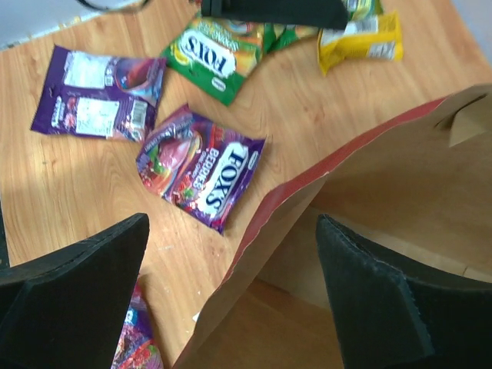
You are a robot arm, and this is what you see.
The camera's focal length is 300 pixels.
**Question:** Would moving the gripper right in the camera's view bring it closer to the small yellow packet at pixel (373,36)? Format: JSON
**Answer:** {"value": "yes"}

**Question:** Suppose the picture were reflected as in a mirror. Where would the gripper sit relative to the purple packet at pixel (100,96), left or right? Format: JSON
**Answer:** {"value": "left"}

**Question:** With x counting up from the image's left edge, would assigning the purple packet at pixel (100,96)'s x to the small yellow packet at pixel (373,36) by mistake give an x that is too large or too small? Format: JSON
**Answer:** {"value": "too small"}

